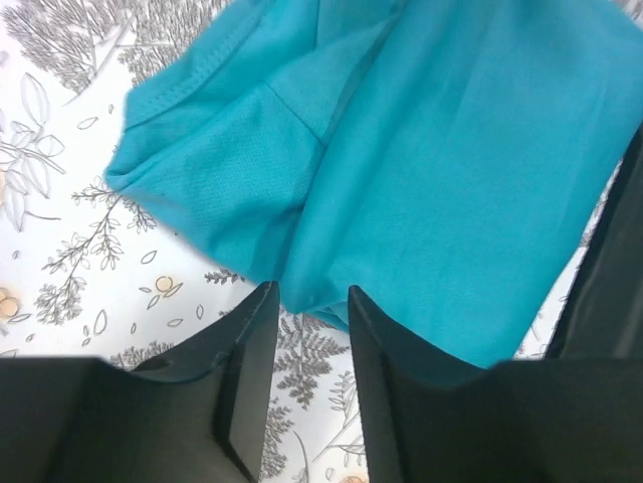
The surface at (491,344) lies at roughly 8.2 inches from the camera.
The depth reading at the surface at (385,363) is 3.0 inches.
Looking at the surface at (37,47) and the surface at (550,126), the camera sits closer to the surface at (37,47).
